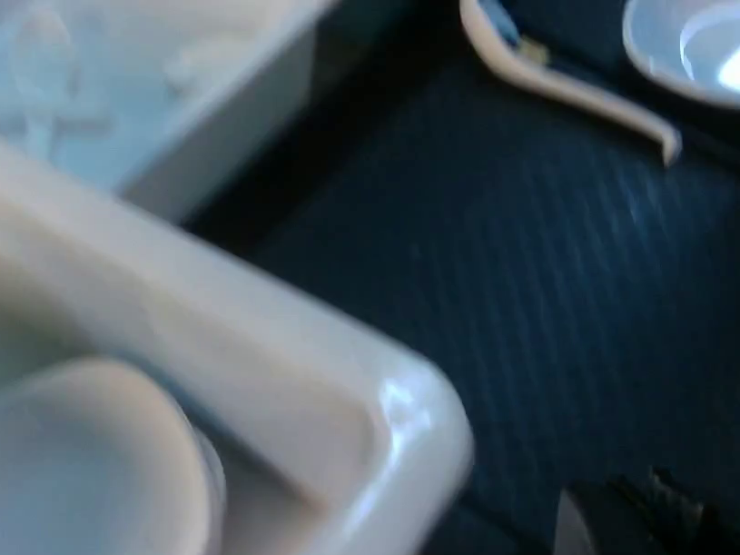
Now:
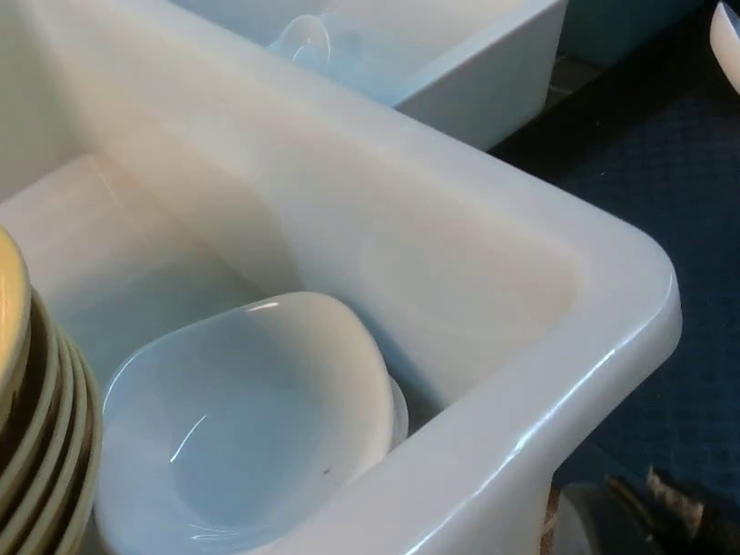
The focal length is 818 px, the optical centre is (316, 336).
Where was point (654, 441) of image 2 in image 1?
hidden
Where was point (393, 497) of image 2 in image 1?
out of view
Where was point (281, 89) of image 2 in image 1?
[27, 196]
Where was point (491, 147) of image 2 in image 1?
[263, 142]
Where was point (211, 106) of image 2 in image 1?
out of view
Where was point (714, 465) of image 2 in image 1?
[517, 483]
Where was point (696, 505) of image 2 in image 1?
on the gripper
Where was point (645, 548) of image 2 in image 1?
on the gripper
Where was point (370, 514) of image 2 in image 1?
out of view
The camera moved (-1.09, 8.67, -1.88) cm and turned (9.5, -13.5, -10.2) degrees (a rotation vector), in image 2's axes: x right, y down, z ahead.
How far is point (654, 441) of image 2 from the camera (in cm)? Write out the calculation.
Same point in image 1: hidden, so can't triangulate
Estimated depth ≈ 33.8 cm
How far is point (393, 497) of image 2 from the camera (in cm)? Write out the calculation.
Same point in image 1: out of view, so can't triangulate
Estimated depth ≈ 18.8 cm
